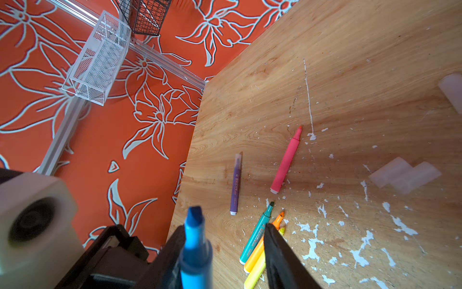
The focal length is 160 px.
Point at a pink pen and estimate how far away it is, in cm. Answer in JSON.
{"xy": [286, 163], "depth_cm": 28.8}
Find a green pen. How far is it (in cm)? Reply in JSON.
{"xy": [258, 235], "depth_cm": 29.0}
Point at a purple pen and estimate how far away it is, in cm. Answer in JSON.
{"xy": [236, 183], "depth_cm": 38.5}
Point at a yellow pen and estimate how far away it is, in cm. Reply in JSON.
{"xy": [255, 272], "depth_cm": 27.0}
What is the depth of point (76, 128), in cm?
56.4
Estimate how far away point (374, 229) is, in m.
0.181
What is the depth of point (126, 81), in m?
0.675
